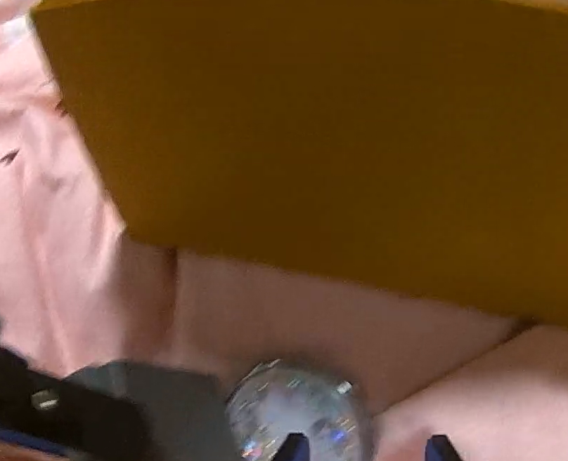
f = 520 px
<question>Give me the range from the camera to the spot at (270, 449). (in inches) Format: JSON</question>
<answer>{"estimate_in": 8.0}</answer>
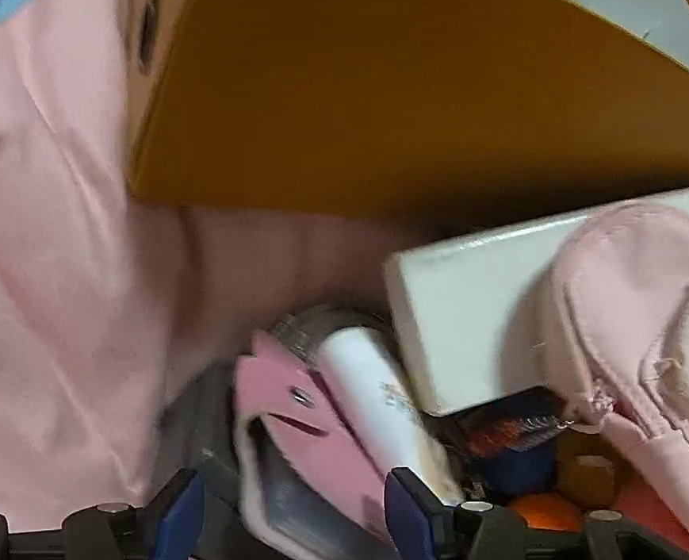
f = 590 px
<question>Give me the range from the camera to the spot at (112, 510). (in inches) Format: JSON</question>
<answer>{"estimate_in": 3.7}</answer>
